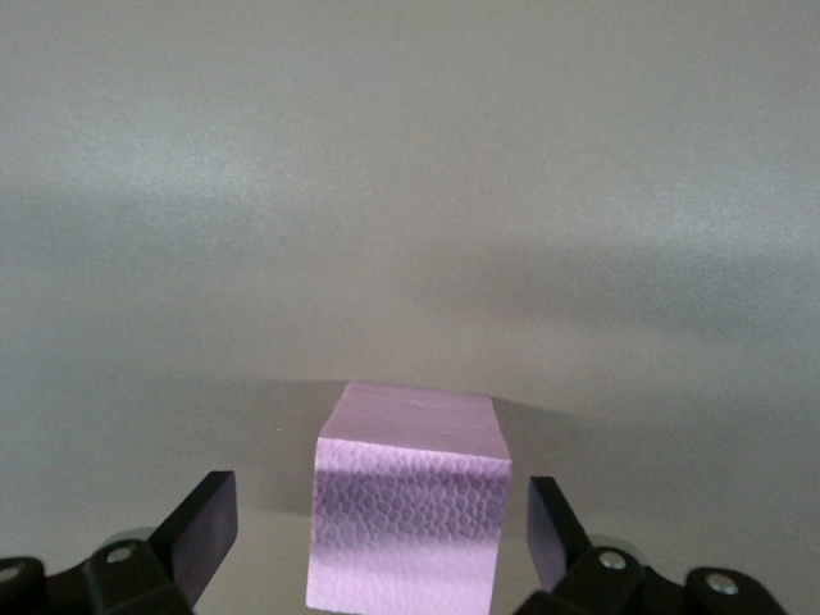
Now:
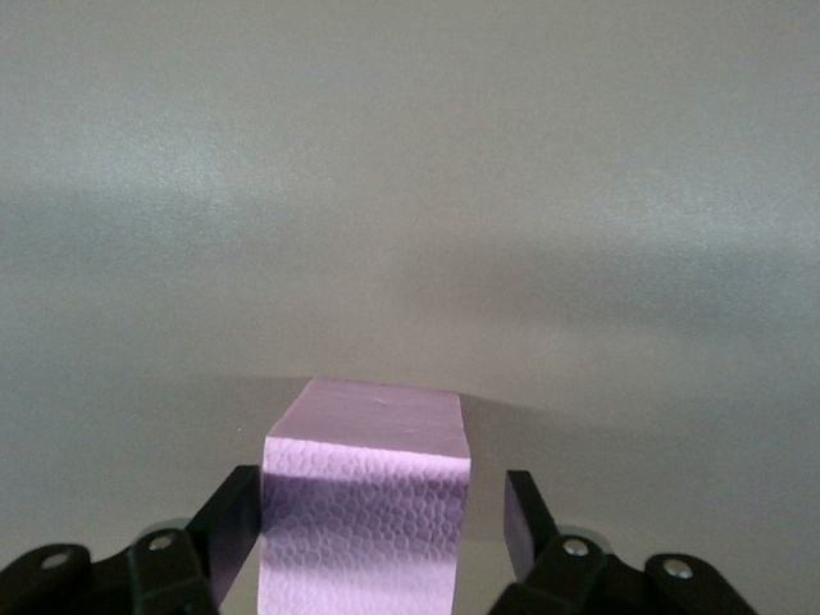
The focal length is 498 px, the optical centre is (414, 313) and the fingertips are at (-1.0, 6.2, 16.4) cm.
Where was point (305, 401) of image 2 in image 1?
[347, 404]
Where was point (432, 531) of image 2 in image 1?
[473, 528]
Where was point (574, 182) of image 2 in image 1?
[603, 194]
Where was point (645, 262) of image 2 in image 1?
[671, 272]
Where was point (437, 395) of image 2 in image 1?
[470, 398]
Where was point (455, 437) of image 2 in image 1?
[494, 439]
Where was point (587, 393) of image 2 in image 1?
[613, 398]
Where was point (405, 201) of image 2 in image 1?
[417, 203]
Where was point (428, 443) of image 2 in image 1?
[469, 445]
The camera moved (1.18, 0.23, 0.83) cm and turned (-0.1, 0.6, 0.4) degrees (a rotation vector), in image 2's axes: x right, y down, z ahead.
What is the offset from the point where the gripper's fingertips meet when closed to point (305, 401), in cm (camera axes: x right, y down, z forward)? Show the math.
In image 1: (347, 404)
Lens distortion: small
Without the rotation = (347, 404) rotated by (0.1, -0.6, -0.4) degrees = (342, 404)
Parallax in x = 342 - 305 = 37 px
Pixels from centre = 342 - 414 = -72 px
Depth = (focal length * move right - pixels from centre * move ahead) / parallax = (498 * 1.18 - (-72) * 0.83) / 37 = (587.64 - (-59.76)) / 37 = 647.4 / 37 = 17.5 cm
Right of the camera = (x - centre x) * depth / focal length = (305 - 414) * 17.5 / 498 = -3.8 cm
Down from the camera = (y - centre y) * depth / focal length = (401 - 313) * 17.5 / 498 = 3.1 cm
Offset = (right, down, depth) - fingertips = (-3.8, 3.1, 17.5) - (-1.0, 6.2, 16.4) = (-2.8, -3.1, 1.1) cm
Between the fingers? no
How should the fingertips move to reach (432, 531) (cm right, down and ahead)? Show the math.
In image 1: (473, 528)
Lens distortion: small
Without the rotation = (473, 528) rotated by (0.1, -0.6, -0.4) degrees = (469, 526)
Parallax in x = 469 - 432 = 37 px
Pixels from centre = 469 - 414 = 55 px
Depth = (focal length * move right - pixels from centre * move ahead) / parallax = (498 * 1.18 - 55 * 0.83) / 37 = (587.64 - 45.65) / 37 = 541.99 / 37 = 14.6 cm
Right of the camera = (x - centre x) * depth / focal length = (432 - 414) * 14.6 / 498 = 0.5 cm
Down from the camera = (y - centre y) * depth / focal length = (531 - 313) * 14.6 / 498 = 6.4 cm
Offset = (right, down, depth) - fingertips = (0.5, 6.4, 14.6) - (-1.0, 6.2, 16.4) = (1.5, 0.2, -1.8) cm
Between the fingers? yes
